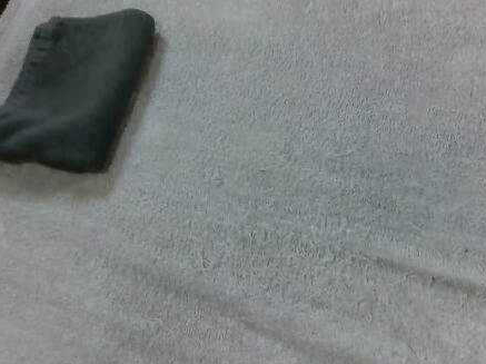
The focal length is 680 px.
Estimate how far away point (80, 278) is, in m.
0.554
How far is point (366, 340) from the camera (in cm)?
43.3
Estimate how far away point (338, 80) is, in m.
0.515
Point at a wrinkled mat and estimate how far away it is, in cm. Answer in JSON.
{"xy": [367, 227], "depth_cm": 45.7}
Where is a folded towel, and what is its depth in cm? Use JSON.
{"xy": [68, 87], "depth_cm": 61.3}
